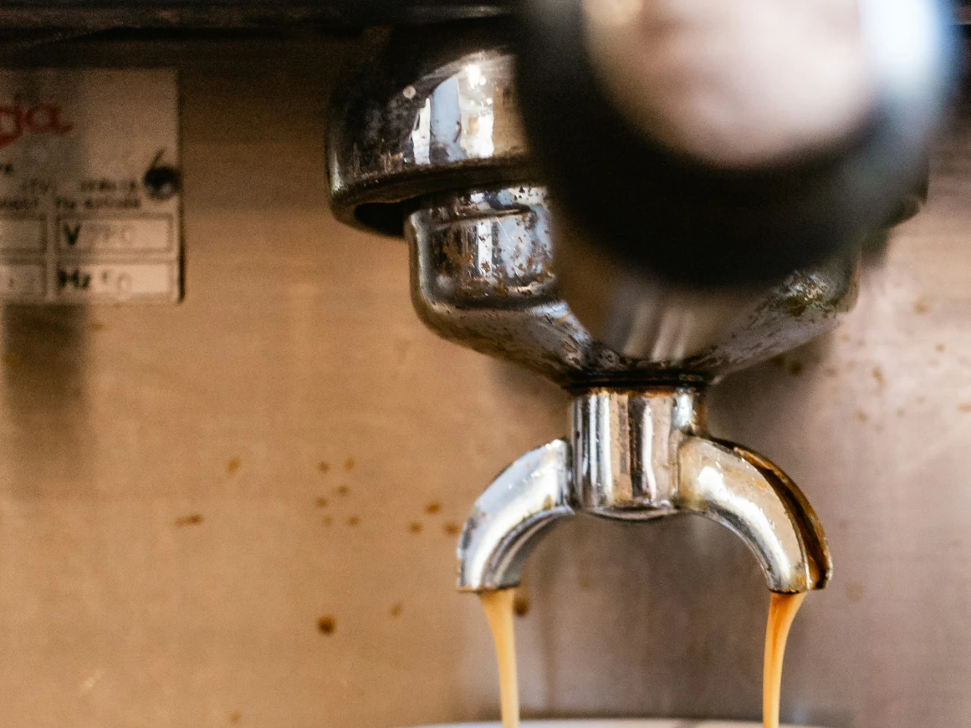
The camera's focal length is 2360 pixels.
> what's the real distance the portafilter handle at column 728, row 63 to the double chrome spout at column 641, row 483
Roughly 13.0 cm.
